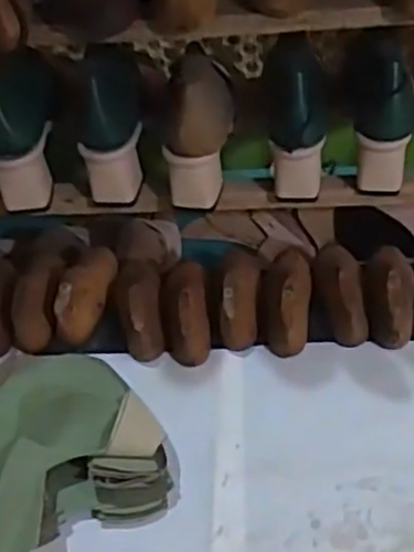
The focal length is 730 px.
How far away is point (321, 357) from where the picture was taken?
29.39 inches

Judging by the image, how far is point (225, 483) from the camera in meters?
0.665

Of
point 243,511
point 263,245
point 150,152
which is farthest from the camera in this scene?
point 263,245

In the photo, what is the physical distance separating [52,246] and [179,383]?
1.031ft

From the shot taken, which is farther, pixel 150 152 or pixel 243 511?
pixel 150 152

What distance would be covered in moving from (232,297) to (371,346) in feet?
0.503

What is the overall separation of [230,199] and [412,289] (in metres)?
0.215

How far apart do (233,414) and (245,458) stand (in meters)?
0.051

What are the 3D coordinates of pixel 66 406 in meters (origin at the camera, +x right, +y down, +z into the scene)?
(-0.132, 0.125, 0.694)

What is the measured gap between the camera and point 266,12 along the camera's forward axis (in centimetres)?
62.0

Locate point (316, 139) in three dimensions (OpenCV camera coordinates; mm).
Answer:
(105, -128, 713)

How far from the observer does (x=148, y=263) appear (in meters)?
0.950

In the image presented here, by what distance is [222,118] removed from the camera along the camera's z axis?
2.428ft

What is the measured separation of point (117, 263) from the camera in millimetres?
880

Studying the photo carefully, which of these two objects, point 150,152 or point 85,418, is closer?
point 85,418

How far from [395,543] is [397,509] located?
0.105ft

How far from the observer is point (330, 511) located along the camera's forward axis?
0.630m

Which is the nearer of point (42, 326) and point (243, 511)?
point (243, 511)

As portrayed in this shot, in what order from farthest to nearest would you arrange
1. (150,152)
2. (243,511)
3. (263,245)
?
1. (263,245)
2. (150,152)
3. (243,511)

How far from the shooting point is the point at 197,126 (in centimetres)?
70.8

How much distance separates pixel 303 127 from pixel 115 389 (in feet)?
0.993

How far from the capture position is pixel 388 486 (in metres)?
0.636

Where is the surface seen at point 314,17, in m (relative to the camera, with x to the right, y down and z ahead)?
(0.088, -0.206, 0.620)
